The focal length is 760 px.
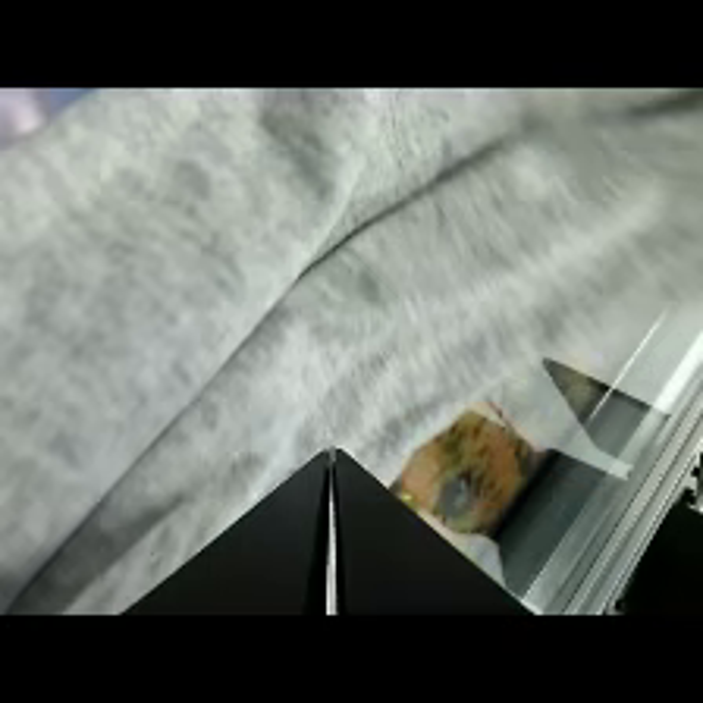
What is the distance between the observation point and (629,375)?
1.551ft

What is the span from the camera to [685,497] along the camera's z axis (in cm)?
57.3

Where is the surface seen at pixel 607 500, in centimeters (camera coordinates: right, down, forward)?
(18.2, 8.9, 49.1)

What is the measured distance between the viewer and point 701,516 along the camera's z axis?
1.803 feet

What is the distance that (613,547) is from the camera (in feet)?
1.72

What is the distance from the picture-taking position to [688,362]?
537 millimetres

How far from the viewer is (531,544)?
1.413 feet

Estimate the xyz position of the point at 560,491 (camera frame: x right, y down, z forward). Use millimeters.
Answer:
(138, 76, 448)

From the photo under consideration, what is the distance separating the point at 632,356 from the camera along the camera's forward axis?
18.39 inches

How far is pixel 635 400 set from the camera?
487 millimetres

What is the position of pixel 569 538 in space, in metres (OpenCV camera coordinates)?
(0.145, 0.105, 0.452)

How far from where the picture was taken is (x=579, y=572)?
0.50 m
